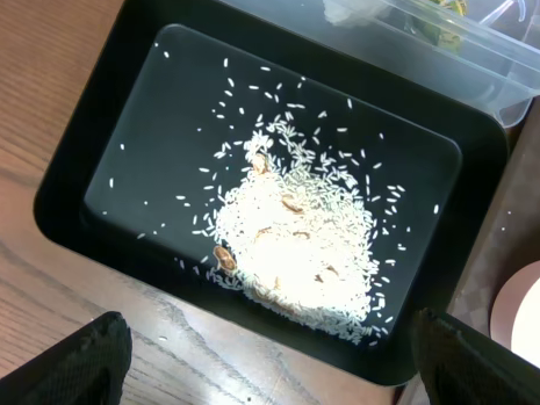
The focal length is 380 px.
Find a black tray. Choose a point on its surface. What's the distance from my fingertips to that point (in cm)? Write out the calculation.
Where the fingertips would meet: at (263, 330), depth ≈ 9.5 cm
Black tray: at (444, 156), depth ≈ 28.0 cm
Forward = object depth − fingertip depth = 28.0 − 9.5 = 18.5 cm
Right of the fingertips ≈ 13.3 cm
Down from the fingertips ≈ -6.4 cm
Distance = √(forward² + right² + down²) = √(18.5² + 13.3² + (-6.4)²) = 23.7 cm
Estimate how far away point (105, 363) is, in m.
0.086
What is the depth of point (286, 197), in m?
0.277
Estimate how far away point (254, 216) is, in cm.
27.7
